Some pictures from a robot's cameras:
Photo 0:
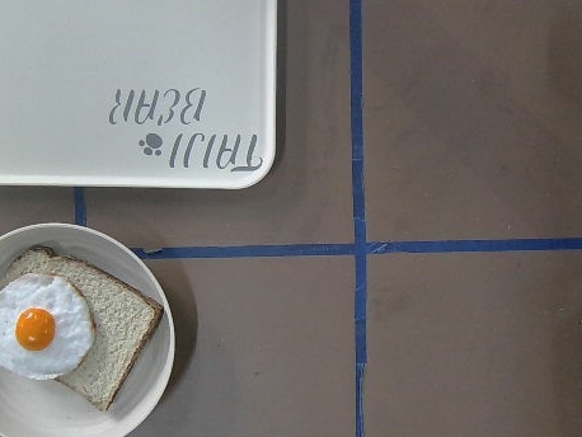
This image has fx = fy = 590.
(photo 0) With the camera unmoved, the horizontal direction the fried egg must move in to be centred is right.
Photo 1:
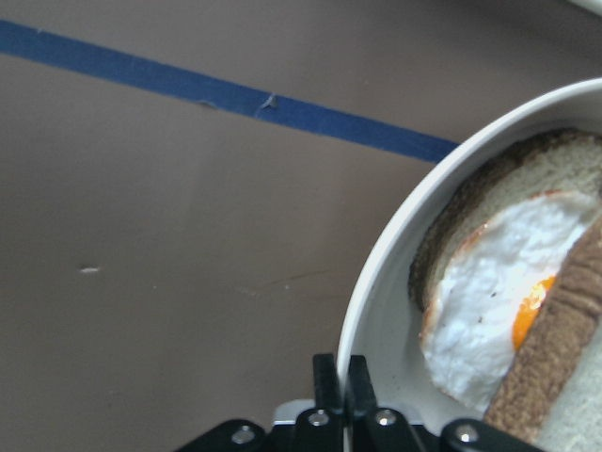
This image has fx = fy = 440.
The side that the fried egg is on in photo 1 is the right.
